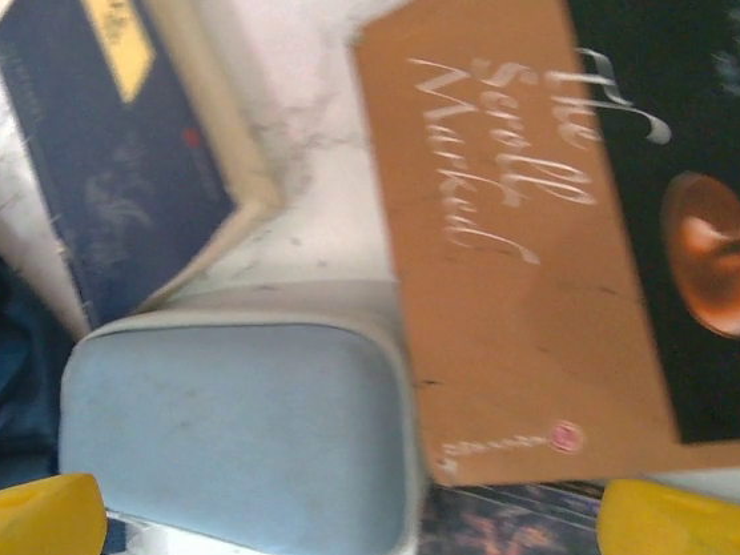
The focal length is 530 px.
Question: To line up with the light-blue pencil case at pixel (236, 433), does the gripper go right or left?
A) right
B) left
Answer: B

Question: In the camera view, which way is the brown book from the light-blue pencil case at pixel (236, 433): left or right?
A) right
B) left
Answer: A

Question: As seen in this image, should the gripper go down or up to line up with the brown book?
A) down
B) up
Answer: B

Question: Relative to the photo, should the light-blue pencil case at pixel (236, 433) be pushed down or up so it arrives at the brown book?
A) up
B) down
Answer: A

